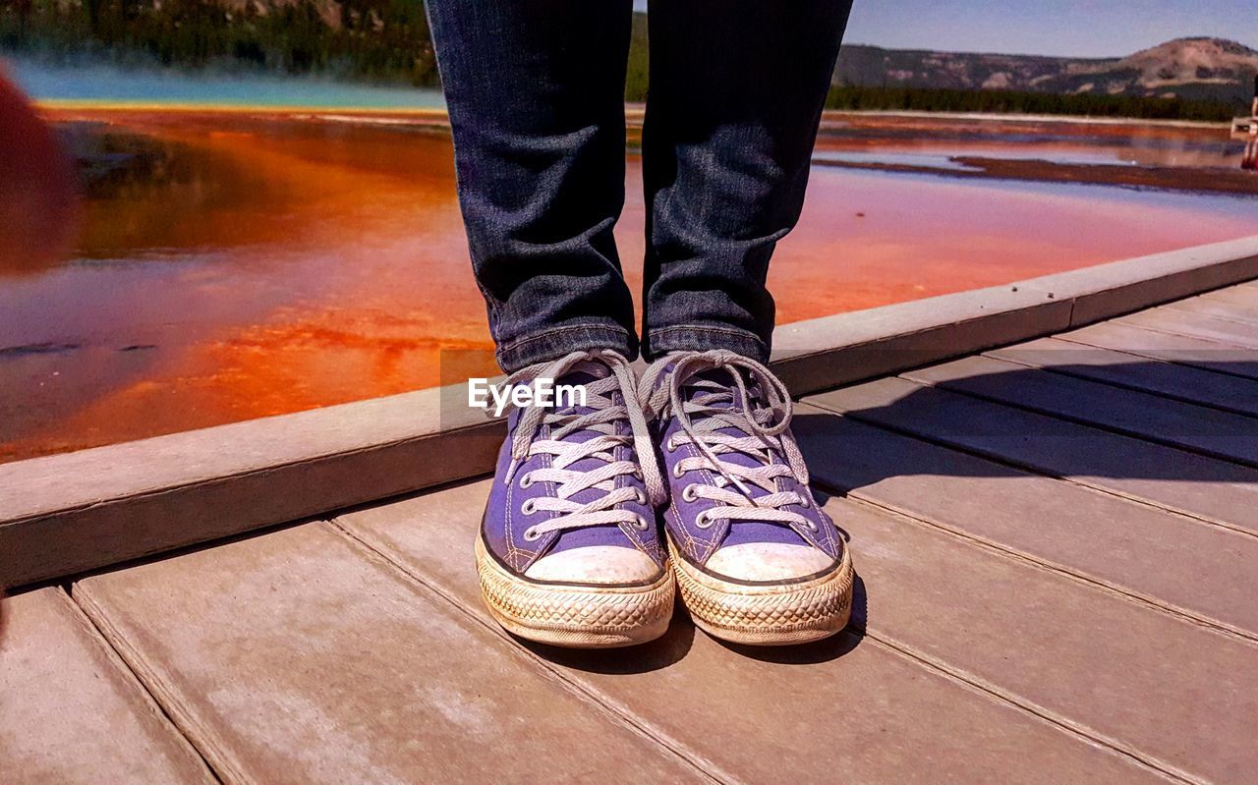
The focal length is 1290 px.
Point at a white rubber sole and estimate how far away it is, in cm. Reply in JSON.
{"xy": [574, 608], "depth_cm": 68.4}
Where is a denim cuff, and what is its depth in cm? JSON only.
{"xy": [565, 345], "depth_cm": 80.5}
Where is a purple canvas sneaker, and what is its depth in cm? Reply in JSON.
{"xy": [576, 515], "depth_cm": 73.7}
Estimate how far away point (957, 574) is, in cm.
78.8
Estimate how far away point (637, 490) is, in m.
0.760
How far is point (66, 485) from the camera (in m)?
0.758
